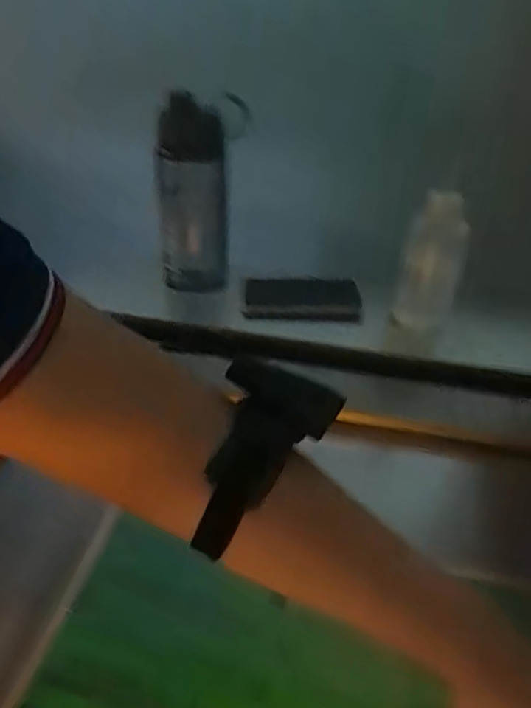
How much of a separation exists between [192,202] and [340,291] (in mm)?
216

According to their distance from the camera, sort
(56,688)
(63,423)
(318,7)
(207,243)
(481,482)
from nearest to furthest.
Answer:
(63,423)
(56,688)
(318,7)
(481,482)
(207,243)

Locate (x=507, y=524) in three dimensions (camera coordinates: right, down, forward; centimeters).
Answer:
(27.5, 19.4, 63.3)

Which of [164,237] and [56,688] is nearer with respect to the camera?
[56,688]

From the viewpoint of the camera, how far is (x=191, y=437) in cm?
31.9

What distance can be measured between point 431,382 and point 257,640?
34.1 cm

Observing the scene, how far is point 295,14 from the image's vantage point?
1.749 feet

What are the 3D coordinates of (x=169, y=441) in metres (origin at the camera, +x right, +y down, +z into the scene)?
(-0.054, 0.050, 0.318)

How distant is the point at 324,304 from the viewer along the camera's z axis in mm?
718

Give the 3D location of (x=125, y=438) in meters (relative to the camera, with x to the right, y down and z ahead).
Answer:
(-0.079, 0.048, 0.314)

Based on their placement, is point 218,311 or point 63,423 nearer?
point 63,423

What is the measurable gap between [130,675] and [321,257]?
709 millimetres

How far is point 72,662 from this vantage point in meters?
0.422

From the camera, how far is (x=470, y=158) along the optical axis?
514mm

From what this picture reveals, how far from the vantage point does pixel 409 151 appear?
1.854 ft

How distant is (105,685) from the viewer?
41.6 centimetres

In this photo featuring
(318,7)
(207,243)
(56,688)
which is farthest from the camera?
(207,243)

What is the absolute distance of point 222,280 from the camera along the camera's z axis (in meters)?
0.725

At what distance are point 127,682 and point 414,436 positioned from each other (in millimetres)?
370

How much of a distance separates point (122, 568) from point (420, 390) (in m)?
0.375

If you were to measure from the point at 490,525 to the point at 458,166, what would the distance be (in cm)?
39.8

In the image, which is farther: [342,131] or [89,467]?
[342,131]

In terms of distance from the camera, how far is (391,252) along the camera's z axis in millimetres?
838
